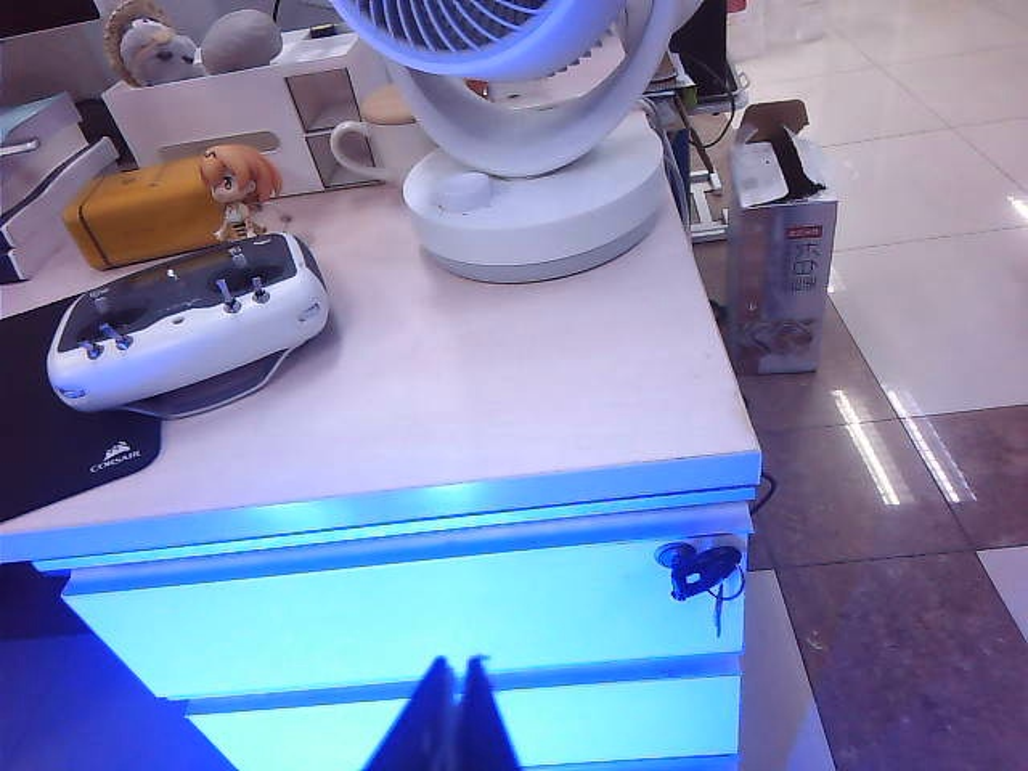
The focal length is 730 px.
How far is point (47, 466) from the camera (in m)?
0.455
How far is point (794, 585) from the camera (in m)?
1.166
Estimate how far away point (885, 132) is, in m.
2.347
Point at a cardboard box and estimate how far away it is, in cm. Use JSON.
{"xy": [783, 199], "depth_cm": 132.7}
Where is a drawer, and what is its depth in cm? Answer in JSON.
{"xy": [569, 606], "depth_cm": 45.8}
